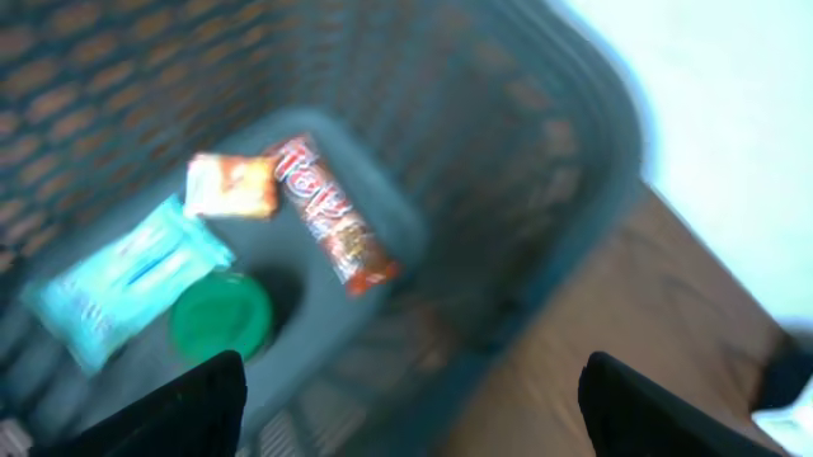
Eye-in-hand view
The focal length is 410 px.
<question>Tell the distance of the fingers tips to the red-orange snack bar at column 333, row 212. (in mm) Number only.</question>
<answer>325</answer>
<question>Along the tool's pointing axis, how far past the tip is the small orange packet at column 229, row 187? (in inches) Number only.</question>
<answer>11.2</answer>
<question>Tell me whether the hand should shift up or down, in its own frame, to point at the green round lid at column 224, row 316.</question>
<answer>down</answer>
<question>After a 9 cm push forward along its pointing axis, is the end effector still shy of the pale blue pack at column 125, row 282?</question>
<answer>Yes</answer>
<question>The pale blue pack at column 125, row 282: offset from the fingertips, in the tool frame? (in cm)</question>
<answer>left by 23.0, down by 11.3 and forward by 20.7</answer>
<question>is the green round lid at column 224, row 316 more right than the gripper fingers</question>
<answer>No</answer>
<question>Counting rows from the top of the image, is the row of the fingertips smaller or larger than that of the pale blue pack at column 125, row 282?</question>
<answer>Larger</answer>
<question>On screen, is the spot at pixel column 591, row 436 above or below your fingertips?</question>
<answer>Below</answer>
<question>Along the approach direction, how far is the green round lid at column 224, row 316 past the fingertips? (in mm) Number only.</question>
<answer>163</answer>
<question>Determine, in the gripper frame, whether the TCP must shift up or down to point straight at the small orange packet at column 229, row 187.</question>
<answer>down</answer>
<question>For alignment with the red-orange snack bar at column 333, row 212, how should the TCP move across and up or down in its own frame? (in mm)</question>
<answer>left by 75 and down by 93</answer>
